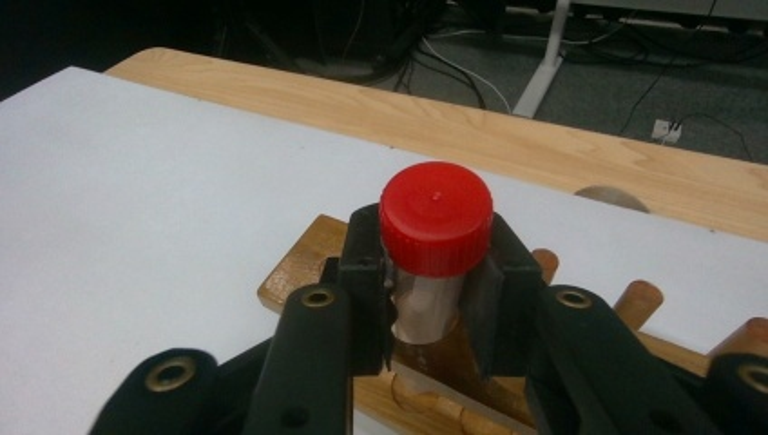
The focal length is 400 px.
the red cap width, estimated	0.017 metres
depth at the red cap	0.062 metres
